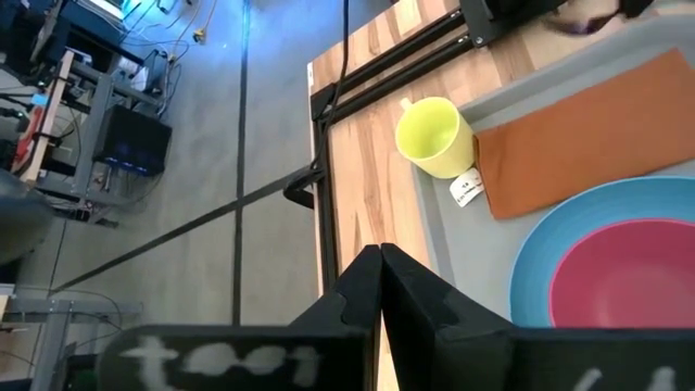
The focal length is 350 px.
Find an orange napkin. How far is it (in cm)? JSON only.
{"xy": [614, 134], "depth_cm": 38.6}
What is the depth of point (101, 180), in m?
3.30
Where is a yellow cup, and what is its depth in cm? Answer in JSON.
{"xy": [432, 130], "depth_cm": 47.5}
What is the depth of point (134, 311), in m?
2.81
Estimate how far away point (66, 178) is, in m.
2.98
